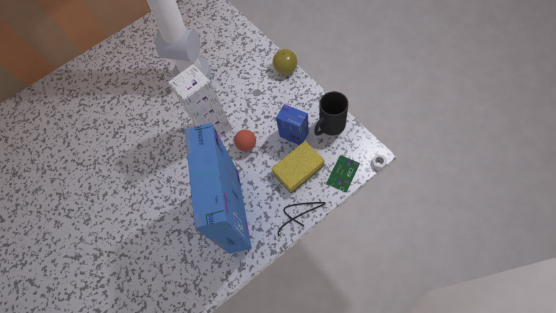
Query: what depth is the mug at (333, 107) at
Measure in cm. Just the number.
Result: 91.4
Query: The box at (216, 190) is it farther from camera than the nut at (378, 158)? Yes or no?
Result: no
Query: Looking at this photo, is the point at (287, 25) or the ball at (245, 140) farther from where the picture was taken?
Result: point at (287, 25)
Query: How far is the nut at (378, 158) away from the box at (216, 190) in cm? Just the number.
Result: 43.8
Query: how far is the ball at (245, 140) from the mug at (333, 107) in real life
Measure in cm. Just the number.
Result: 24.5
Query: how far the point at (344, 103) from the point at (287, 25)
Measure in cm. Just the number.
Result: 138.0
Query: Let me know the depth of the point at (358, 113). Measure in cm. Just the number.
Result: 178.1
